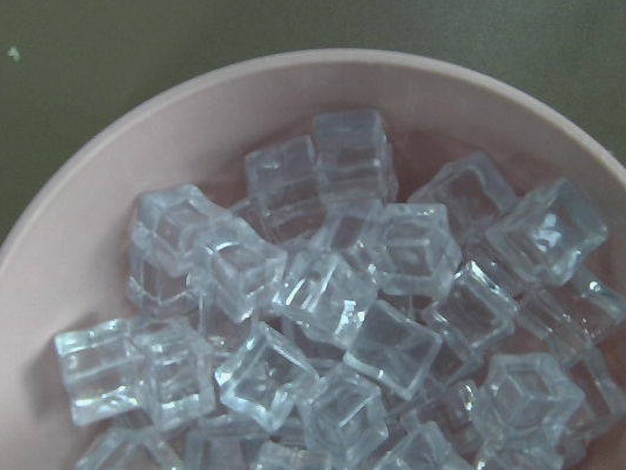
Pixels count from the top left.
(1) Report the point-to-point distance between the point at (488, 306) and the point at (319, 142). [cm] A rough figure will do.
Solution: around 7 centimeters
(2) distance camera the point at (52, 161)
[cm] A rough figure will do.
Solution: around 24 centimeters
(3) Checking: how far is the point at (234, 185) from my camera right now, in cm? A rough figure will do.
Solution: around 19 centimeters
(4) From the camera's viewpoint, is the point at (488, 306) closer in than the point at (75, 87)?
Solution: yes
